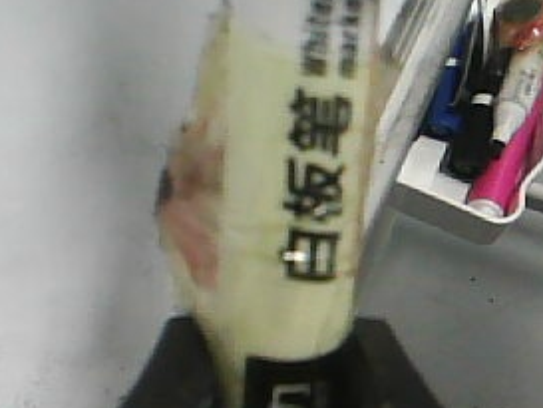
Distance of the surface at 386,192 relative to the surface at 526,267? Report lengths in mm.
About 866 mm.

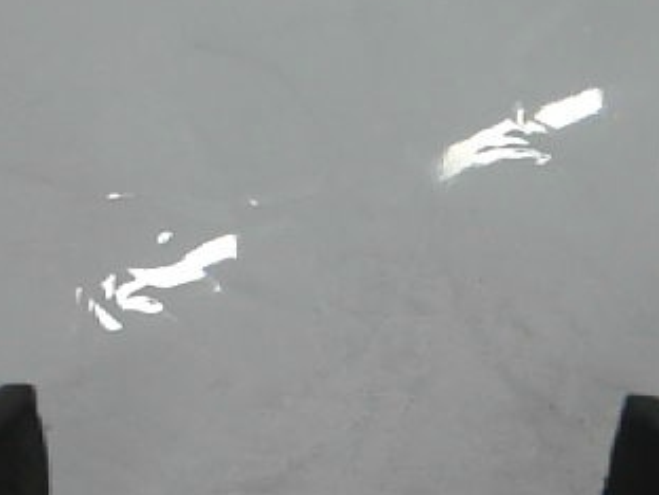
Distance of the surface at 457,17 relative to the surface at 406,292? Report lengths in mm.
About 62 mm.

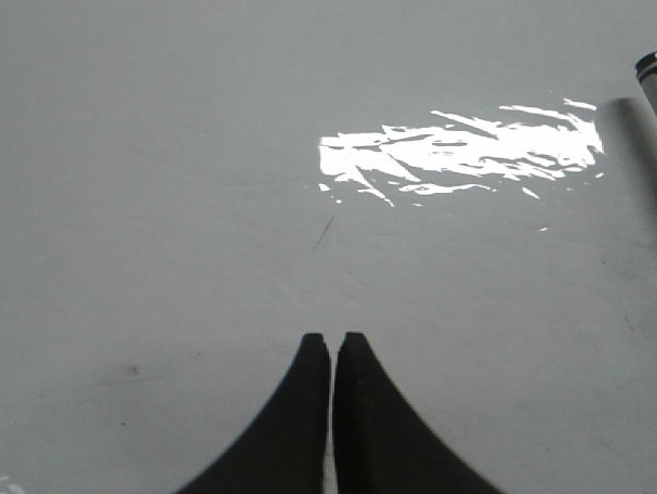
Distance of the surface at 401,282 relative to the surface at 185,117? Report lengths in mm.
About 113 mm.

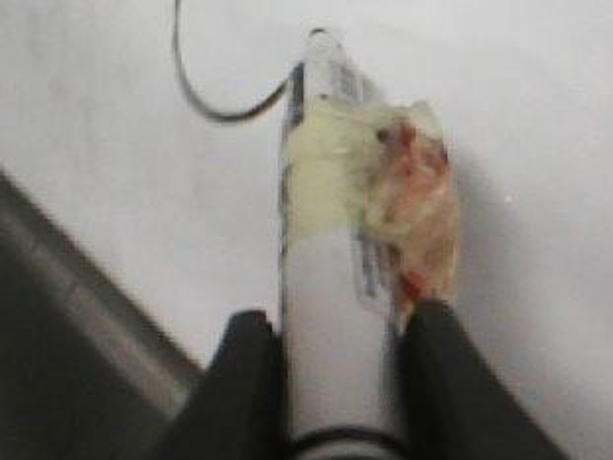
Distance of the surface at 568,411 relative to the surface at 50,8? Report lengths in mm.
About 169 mm.

